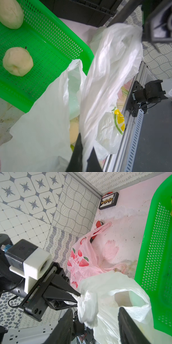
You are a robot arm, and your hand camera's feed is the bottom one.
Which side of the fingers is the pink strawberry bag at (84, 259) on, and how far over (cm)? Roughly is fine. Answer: Close to 5 centimeters to the left.
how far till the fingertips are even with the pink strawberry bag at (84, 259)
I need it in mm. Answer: 380 millimeters forward.
